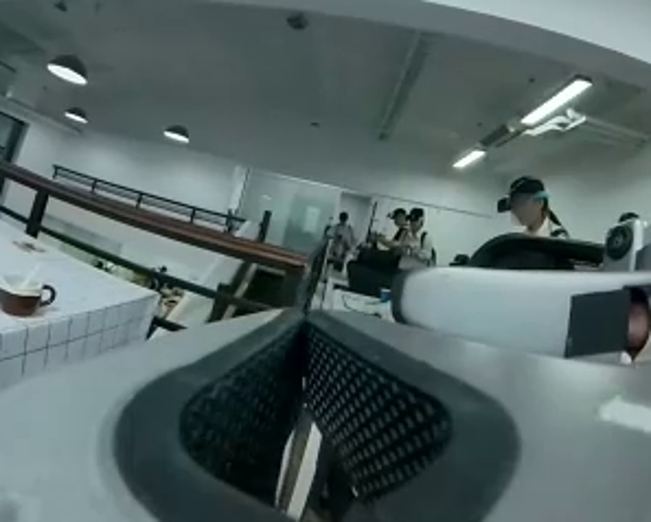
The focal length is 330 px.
Query: Camera-wise, pixel (461, 64) or pixel (454, 216), which is closer?
Result: pixel (461, 64)
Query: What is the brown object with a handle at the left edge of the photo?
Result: A cup
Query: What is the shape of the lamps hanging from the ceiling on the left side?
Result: Dome-shaped
Query: Need to know the nearer one: pixel (516, 106) or pixel (318, 172).
Result: pixel (516, 106)
Query: How far from the camera would you say pixel (189, 319) is? Use metres.
Result: 4.23
Query: How far into the scene is the cup at (25, 297), counting from the camera? Use metres.
Result: 0.55
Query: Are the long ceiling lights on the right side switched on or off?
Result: Switched on
